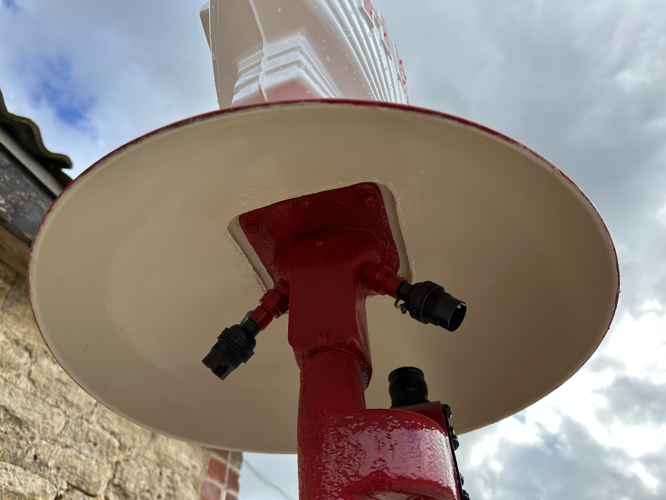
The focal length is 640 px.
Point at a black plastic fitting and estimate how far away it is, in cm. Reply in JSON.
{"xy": [431, 304], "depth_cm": 51.6}
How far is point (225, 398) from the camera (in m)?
0.668
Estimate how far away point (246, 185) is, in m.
0.541
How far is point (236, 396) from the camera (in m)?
0.673
